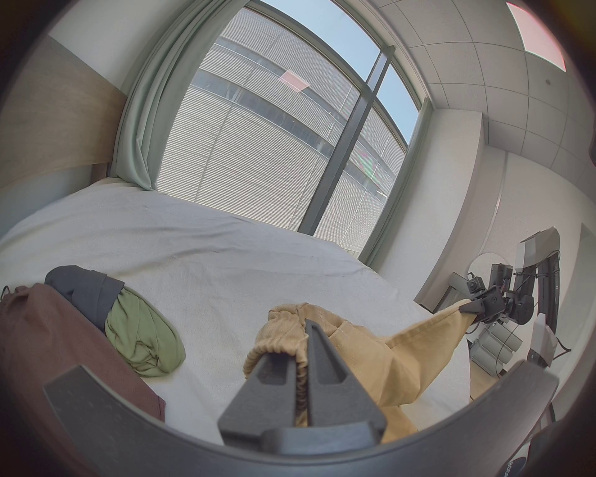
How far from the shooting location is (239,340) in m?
0.257

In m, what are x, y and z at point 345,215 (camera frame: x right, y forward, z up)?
(0.522, 1.718, 0.254)

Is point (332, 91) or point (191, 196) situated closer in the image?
point (191, 196)

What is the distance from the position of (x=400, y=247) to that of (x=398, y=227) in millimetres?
257

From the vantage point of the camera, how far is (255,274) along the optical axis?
495mm

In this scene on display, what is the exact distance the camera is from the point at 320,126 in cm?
125.2

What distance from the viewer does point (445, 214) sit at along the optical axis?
4.773ft

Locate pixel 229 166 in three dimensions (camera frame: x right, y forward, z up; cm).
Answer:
(-48.2, 103.1, 51.4)

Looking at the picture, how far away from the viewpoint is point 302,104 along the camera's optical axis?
108.2 centimetres

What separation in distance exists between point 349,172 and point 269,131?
868 millimetres

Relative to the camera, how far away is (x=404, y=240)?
5.873ft

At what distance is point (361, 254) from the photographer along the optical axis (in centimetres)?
200.7

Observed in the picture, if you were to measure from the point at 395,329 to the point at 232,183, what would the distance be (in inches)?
50.20

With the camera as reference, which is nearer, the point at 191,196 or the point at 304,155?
the point at 191,196

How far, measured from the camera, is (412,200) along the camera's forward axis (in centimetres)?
177.8

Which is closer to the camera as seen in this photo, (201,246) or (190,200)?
(201,246)

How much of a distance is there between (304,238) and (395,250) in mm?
1333

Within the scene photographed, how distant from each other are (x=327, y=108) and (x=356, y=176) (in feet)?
2.444

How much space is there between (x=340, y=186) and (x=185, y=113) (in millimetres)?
1408

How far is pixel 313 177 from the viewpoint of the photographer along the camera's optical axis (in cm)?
144.7

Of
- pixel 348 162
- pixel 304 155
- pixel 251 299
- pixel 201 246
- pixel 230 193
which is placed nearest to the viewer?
pixel 251 299

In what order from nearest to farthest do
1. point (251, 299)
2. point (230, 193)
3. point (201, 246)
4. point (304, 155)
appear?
1. point (251, 299)
2. point (201, 246)
3. point (230, 193)
4. point (304, 155)

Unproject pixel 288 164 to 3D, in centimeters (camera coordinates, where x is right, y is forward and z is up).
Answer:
(-8.0, 126.4, 61.8)
